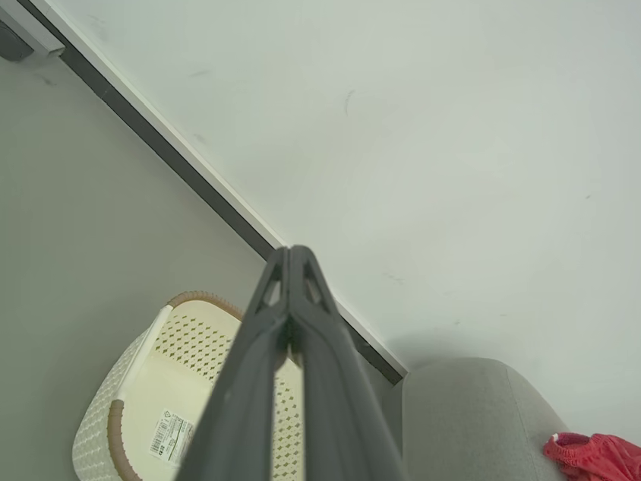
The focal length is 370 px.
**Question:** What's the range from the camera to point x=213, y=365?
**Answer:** 54 cm

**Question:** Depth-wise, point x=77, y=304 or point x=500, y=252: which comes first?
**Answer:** point x=77, y=304

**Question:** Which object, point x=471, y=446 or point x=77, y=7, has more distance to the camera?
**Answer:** point x=471, y=446

